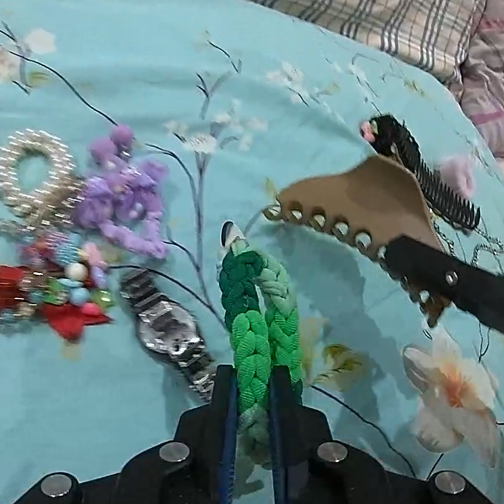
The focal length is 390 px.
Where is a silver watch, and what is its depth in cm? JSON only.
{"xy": [170, 334], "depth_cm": 18.7}
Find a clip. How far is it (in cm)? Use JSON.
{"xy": [370, 206], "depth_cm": 19.9}
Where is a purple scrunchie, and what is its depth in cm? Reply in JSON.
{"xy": [126, 203], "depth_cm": 21.2}
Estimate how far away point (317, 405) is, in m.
0.194
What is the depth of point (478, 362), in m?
0.259
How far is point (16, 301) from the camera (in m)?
0.161
